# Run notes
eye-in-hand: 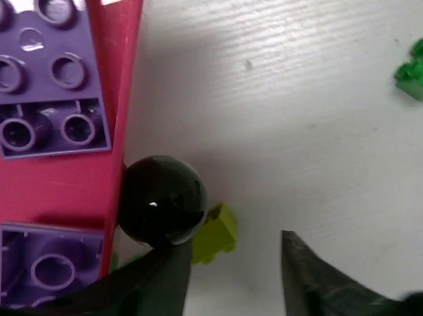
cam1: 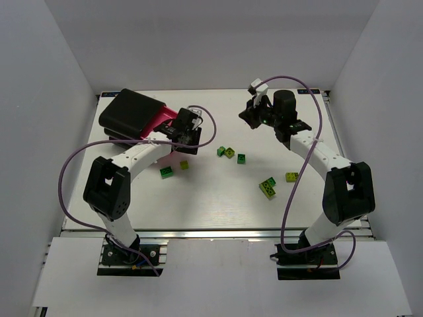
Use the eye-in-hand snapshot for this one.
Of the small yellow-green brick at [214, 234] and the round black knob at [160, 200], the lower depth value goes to the round black knob.
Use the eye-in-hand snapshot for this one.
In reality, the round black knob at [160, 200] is 2.8 centimetres wide.
